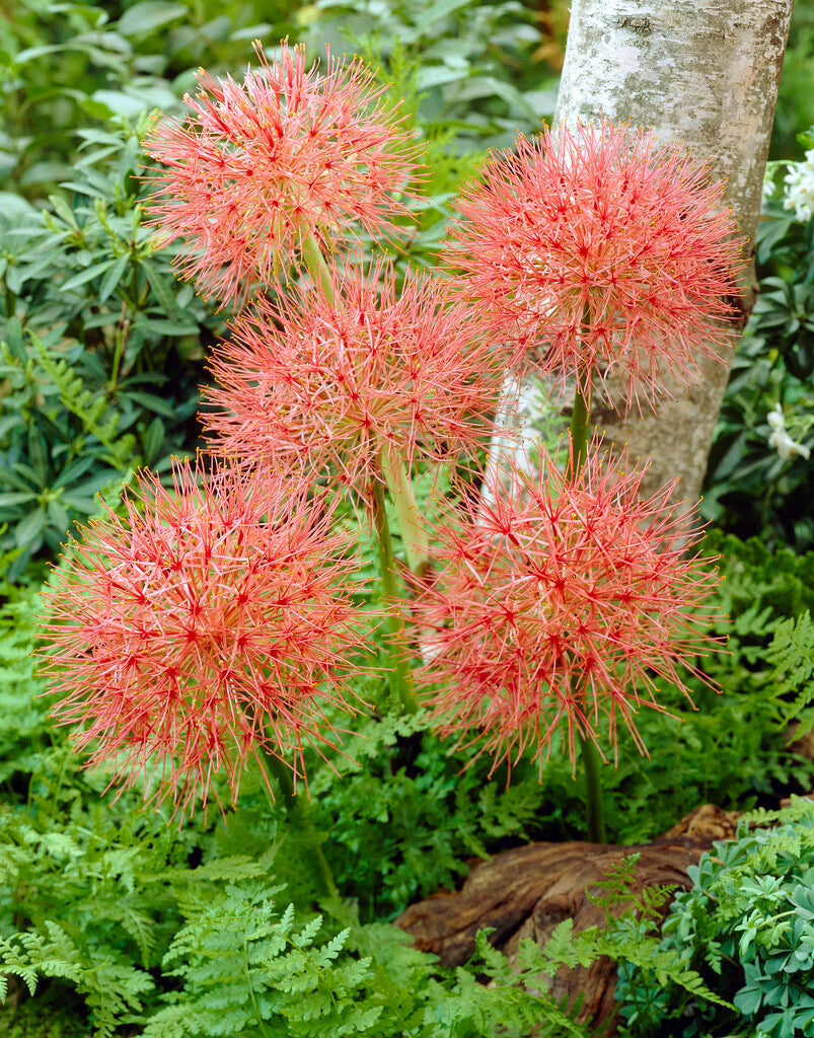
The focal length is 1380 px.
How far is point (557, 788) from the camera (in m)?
0.96
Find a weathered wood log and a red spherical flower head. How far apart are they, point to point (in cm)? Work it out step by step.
Weathered wood log: pixel (558, 898), depth ≈ 87.5 cm
Red spherical flower head: pixel (202, 632), depth ≈ 73.1 cm
Difference across the image ≈ 27.2 cm
Depth difference = 87.5 − 73.1 = 14.4 cm
Straight-line distance = √(difference across the image² + depth difference²) = √(27.2² + 14.4²) = 30.8 cm
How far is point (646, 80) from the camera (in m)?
0.91
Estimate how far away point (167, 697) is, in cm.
74.1
